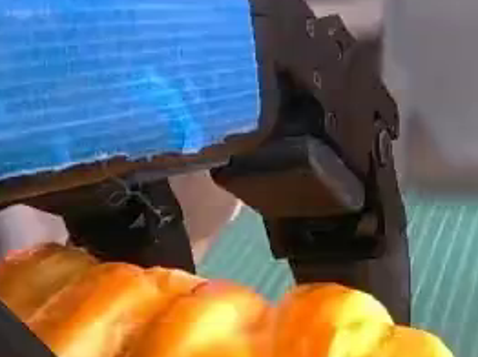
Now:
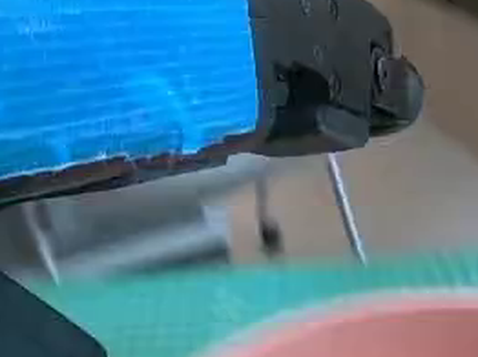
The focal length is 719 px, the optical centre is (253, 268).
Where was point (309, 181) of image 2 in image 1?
out of view
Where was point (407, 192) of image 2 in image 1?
out of view
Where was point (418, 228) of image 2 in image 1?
out of view
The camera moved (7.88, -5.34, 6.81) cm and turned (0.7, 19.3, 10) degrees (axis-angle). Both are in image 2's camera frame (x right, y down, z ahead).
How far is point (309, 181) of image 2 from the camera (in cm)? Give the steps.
In image 1: out of view, so can't triangulate
Estimated depth ≈ 176.7 cm
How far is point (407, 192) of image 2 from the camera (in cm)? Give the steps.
In image 1: out of view, so can't triangulate
Estimated depth ≈ 179.6 cm
